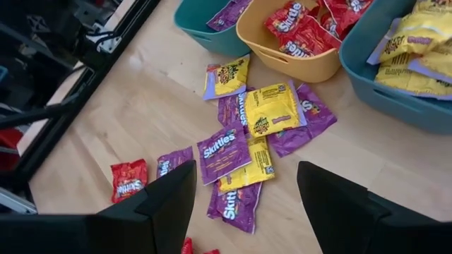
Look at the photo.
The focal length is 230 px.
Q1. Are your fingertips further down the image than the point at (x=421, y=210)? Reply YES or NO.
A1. NO

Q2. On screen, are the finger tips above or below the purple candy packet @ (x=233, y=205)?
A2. above

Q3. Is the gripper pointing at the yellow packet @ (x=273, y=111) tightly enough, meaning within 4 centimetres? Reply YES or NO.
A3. NO

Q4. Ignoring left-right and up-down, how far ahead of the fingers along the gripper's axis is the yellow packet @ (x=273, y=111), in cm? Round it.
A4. 20 centimetres

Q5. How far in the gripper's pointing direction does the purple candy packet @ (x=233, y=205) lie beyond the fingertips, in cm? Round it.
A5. 15 centimetres

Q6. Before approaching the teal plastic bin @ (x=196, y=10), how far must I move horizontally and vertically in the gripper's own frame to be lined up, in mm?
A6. 67 millimetres to the left and 111 millimetres up

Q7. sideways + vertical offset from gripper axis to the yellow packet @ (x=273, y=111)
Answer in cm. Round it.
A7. 5 centimetres to the right and 3 centimetres down

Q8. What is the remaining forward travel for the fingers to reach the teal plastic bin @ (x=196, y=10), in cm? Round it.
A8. 38 centimetres

